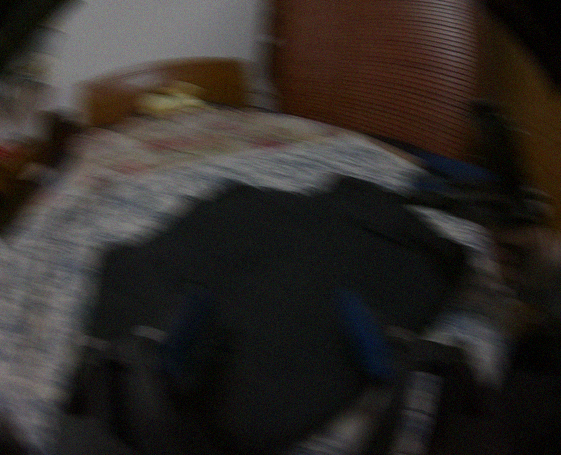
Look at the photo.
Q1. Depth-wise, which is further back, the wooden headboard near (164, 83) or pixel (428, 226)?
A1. the wooden headboard near (164, 83)

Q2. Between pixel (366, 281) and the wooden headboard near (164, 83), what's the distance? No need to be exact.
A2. 1689 millimeters

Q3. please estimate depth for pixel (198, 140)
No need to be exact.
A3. 752 millimeters

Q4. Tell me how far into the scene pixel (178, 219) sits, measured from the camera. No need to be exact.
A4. 268 millimeters

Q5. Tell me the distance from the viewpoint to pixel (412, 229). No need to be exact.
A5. 261 millimeters

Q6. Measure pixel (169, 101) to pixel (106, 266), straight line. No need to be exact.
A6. 1364 millimeters

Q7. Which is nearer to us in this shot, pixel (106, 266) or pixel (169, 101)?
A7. pixel (106, 266)

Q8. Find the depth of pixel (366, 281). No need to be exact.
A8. 196 millimeters

